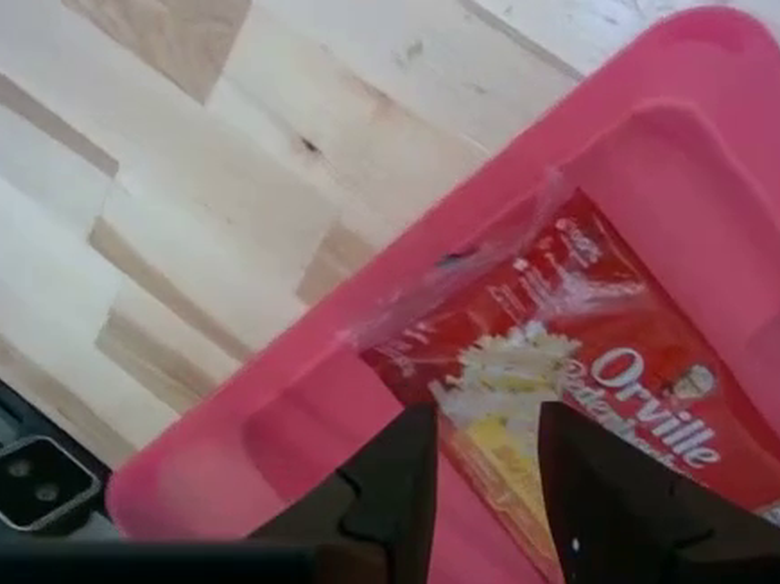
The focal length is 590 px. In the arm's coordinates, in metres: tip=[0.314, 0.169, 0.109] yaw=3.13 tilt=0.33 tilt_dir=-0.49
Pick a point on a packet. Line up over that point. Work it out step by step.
Packet: pixel (560, 328)
Where the gripper would land: (549, 321)
Error right in the picture ~ 0.003 m
Error up in the picture ~ -0.002 m
Picture right, in the arm's axes = (cos(yaw), sin(yaw)) = (cos(3.13), sin(3.13)) = (-1.000, 0.012)
Picture up, in the arm's axes = (-sin(yaw), cos(yaw)) = (-0.012, -1.000)
Move = error right * picture right + error up * picture up = 0.003 * (-1.000, 0.012) + (-0.002) * (-0.012, -1.000) = (-0.003, 0.002) m
Target = tip + move = (0.314, 0.169) + (-0.003, 0.002) = (0.311, 0.171) m
Distance to move = sqrt((-0.003)**2 + 0.002**2) = 0.004 m
Lined up already (within 0.02 m)? 0.004 < 0.02, so yes
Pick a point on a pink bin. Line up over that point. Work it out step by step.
Pink bin: pixel (694, 140)
Where the gripper would land: (549, 321)
Error right in the picture ~ 0.044 m
Error up in the picture ~ 0.062 m
Picture right, in the arm's axes = (cos(yaw), sin(yaw)) = (cos(3.13), sin(3.13)) = (-1.000, 0.012)
Picture up, in the arm's axes = (-sin(yaw), cos(yaw)) = (-0.012, -1.000)
Move = error right * picture right + error up * picture up = 0.044 * (-1.000, 0.012) + 0.062 * (-0.012, -1.000) = (-0.045, -0.061) m
Target = tip + move = (0.314, 0.169) + (-0.045, -0.061) = (0.269, 0.108) m
Distance to move = sqrt((-0.045)**2 + (-0.061)**2) = 0.076 m
Lined up already (within 0.02 m)? 0.076 >= 0.02, so no
